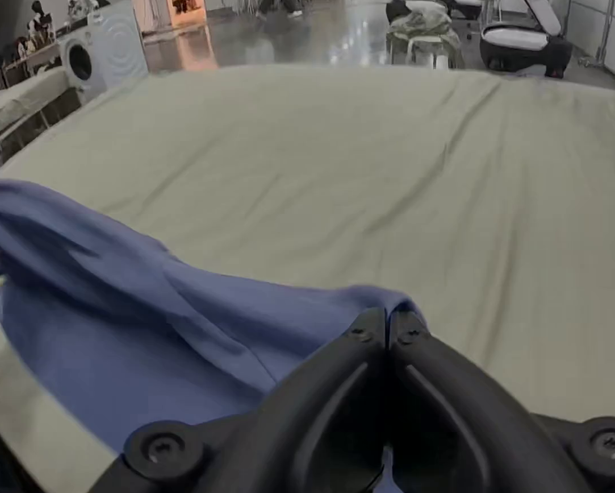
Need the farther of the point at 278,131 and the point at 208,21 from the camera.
the point at 208,21

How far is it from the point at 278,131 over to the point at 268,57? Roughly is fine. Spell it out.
two thousand eight hundred four millimetres

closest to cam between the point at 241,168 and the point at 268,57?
the point at 241,168

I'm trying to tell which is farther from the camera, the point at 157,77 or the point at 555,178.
the point at 157,77

